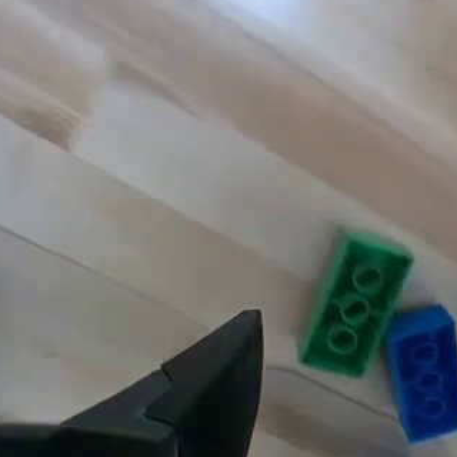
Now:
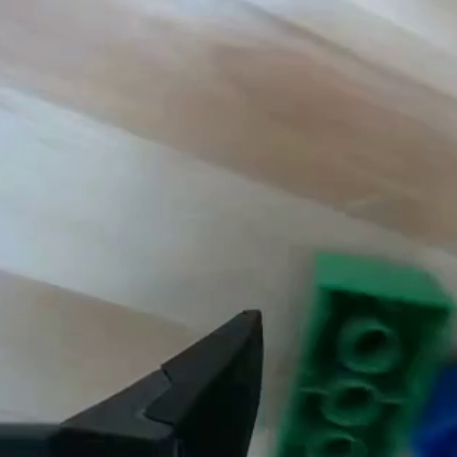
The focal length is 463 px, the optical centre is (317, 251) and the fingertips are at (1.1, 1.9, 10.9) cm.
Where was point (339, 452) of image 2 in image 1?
[344, 340]
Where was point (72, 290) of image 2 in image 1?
[185, 215]
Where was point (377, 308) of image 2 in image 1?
[376, 257]
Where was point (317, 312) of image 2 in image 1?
[344, 255]
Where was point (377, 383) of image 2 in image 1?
[369, 302]
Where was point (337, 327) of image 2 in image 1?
[352, 265]
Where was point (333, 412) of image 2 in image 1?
[344, 315]
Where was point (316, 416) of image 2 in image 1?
[334, 317]
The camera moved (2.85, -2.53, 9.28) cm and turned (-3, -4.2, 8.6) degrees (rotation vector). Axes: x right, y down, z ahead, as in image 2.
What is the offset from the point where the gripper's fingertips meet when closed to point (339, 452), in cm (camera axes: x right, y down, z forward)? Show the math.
In image 1: (344, 340)
Lens distortion: small
With the camera's turn undone = (344, 340) rotated by (3, 4.2, -8.6) degrees = (389, 308)
Disparity in y = 308 − 452 = -144 px
Pixels from centre = 308 − 251 = 57 px
Depth = (focal length × move down − pixels from centre × move ahead) / disparity = (463 × (-2.53) − 57 × 9.28) / (-144) = (-1171.39 − 528.96) / (-144) = -1700.35 / (-144) = 11.8 cm
Right of the camera = (x − centre x) × depth / focal length = (339 − 317) × 11.8 / 463 = 0.6 cm
Down from the camera = (y − centre y) × depth / focal length = (452 − 251) × 11.8 / 463 = 5.1 cm
Offset = (right, down, depth) − fingertips = (0.6, 5.1, 11.8) − (1.1, 1.9, 10.9) = (-0.5, 3.2, 0.9) cm
Between the fingers? no
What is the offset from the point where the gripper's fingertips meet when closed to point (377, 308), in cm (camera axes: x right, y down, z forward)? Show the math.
In image 1: (376, 257)
Lens distortion: small
With the camera's turn undone = (376, 257) rotated by (3, 4.2, -8.6) degrees = (409, 221)
Disparity in y = 221 − 308 = -87 px
Pixels from centre = 221 − 251 = -30 px
Depth = (focal length × move down − pixels from centre × move ahead) / disparity = (463 × (-2.53) − (-30) × 9.28) / (-87) = (-1171.39 − (-278.4)) / (-87) = -892.99 / (-87) = 10.3 cm
Right of the camera = (x − centre x) × depth / focal length = (377 − 317) × 10.3 / 463 = 1.3 cm
Down from the camera = (y − centre y) × depth / focal length = (308 − 251) × 10.3 / 463 = 1.3 cm
Offset = (right, down, depth) − fingertips = (1.3, 1.3, 10.3) − (1.1, 1.9, 10.9) = (0.2, -0.6, -0.6) cm
Between the fingers? yes
